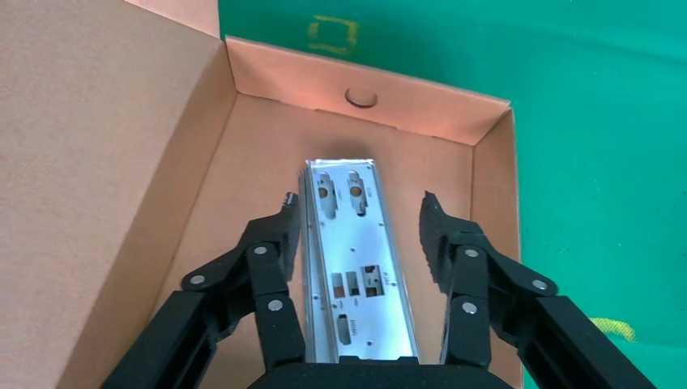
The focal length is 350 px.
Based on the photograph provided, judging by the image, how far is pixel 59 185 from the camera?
139 mm

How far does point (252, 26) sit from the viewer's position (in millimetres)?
267

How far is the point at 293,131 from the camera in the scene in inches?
8.96

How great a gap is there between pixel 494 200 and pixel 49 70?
234mm

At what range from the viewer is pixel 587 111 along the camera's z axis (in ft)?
0.93

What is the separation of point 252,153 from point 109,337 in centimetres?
12.0

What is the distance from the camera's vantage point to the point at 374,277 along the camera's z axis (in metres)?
0.17

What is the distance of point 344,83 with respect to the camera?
206 millimetres

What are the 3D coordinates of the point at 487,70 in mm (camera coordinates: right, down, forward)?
(116, -104, 285)

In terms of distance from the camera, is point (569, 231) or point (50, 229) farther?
point (569, 231)

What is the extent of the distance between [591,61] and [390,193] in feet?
0.77

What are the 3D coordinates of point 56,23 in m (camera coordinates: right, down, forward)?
(-0.136, -0.083, 0.165)

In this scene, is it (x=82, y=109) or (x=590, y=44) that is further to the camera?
(x=590, y=44)

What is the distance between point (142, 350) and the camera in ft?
0.26

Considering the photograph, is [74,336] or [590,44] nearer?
[74,336]

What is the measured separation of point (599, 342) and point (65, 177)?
7.41 inches

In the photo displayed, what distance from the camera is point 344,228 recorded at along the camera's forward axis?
18.3cm

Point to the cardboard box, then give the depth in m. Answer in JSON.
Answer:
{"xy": [186, 211], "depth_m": 0.194}
